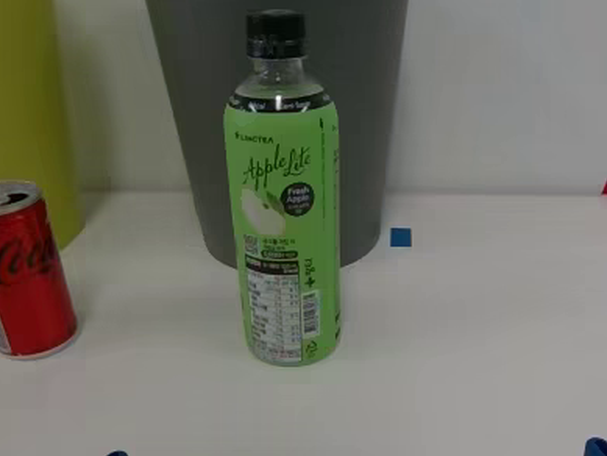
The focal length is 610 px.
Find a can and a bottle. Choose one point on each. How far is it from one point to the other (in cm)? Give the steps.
Can: at (28, 300), depth: about 37.5 cm
Bottle: at (281, 139), depth: about 31.1 cm
Offset in the image plane: about 18.4 cm
Depth offset = 37.5 - 31.1 = 6.4 cm
Straight-line distance = sqrt(offset in the image plane^2 + depth offset^2) = sqrt(18.4^2 + 6.4^2) = 19.5 cm
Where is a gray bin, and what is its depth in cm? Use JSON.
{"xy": [356, 14], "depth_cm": 39.1}
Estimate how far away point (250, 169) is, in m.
0.322
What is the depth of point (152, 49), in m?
0.571
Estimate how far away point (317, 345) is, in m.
0.389
